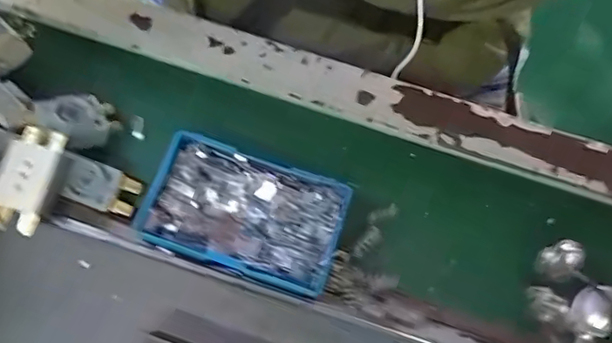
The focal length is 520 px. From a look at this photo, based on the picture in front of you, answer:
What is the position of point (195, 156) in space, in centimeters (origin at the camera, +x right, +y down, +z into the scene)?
(-6.9, -1.0, 32.7)

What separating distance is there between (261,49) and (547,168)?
209 mm

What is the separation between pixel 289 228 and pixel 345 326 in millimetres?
67

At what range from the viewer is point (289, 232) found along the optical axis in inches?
12.81

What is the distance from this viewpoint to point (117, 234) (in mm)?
311

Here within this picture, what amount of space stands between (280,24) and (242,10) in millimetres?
30

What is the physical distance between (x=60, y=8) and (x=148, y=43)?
0.070m

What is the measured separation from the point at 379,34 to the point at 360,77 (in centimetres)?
4.1

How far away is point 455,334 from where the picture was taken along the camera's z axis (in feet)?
1.034

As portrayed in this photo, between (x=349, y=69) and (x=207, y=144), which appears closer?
(x=207, y=144)

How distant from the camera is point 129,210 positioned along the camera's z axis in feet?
1.094

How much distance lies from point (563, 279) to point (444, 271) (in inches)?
2.74

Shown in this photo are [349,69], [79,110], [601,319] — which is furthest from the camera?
[349,69]

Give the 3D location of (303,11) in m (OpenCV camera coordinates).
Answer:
(-0.002, -0.116, 0.379)

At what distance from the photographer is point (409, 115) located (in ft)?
1.176

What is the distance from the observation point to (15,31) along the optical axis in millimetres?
337

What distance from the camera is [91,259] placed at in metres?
0.300

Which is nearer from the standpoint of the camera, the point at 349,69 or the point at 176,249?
the point at 176,249

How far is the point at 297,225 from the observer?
326 mm

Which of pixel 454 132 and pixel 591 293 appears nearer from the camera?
pixel 591 293

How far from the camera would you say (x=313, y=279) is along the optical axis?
0.312m

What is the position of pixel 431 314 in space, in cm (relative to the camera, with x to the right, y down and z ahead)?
(7.7, 8.8, 32.1)

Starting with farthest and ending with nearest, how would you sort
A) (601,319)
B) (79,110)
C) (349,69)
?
(349,69), (79,110), (601,319)
